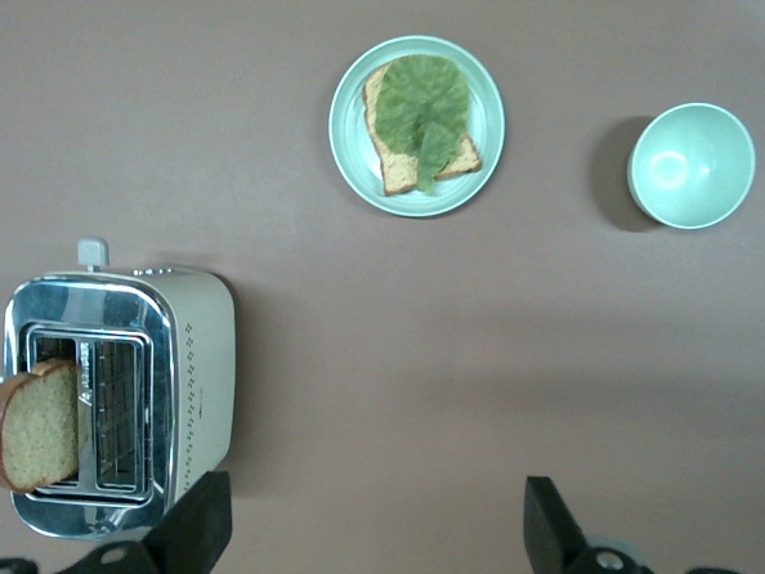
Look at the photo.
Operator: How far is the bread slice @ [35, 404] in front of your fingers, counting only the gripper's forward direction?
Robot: 25.7 cm.
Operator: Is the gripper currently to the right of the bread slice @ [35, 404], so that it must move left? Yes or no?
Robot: Yes.
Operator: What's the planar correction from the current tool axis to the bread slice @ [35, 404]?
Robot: Left: 31.1 cm / down: 3.8 cm.
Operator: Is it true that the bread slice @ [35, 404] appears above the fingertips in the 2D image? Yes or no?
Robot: Yes.
